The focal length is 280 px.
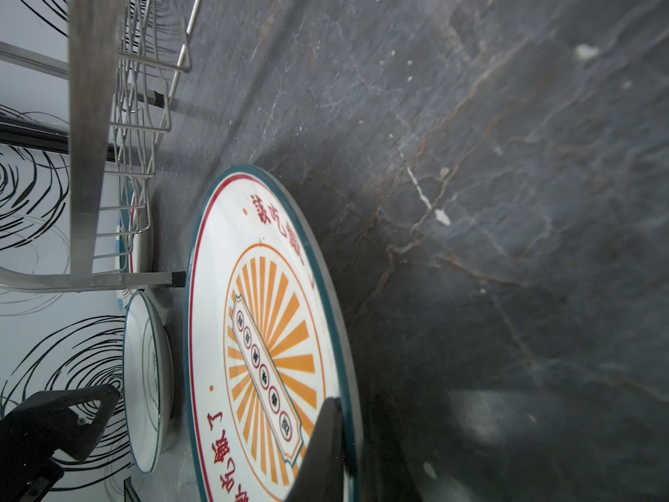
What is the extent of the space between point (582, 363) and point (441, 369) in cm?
3.7

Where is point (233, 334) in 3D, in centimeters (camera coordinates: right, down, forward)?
(-6.6, 5.2, 19.1)

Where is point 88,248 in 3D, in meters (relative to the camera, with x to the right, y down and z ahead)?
(-0.161, -0.002, 0.194)

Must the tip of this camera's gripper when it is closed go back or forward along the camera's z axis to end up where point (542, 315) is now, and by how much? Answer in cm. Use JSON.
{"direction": "back", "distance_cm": 2.7}

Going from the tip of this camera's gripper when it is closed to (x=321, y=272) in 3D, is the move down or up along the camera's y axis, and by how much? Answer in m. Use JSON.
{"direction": "up", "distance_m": 0.044}

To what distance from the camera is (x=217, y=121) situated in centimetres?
23.5

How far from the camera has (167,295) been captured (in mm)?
365

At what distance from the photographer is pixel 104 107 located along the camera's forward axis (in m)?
0.111

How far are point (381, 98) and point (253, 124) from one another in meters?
0.110

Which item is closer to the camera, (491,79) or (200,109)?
(491,79)

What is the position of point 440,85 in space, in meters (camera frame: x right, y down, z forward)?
(0.035, -0.050, 0.088)

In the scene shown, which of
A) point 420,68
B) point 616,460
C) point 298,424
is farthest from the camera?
point 298,424

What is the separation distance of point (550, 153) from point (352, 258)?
0.243ft

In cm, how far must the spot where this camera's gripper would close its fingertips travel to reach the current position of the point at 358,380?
2.1

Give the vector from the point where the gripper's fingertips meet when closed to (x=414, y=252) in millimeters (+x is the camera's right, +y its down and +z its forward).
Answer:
(23, -50, 0)

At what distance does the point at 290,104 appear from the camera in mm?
154

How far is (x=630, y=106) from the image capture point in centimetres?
5.5

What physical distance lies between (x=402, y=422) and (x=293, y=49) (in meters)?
0.174

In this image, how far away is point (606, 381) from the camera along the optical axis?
58mm

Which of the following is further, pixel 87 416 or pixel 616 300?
pixel 87 416

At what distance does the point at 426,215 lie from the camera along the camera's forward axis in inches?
3.61

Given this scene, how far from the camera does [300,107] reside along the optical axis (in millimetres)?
146

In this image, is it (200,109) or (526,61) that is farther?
(200,109)

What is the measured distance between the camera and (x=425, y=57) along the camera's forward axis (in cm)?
9.2

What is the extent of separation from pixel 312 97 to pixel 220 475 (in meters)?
0.221

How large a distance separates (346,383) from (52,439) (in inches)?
12.34

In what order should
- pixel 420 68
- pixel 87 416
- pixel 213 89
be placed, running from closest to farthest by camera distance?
pixel 420 68 → pixel 213 89 → pixel 87 416
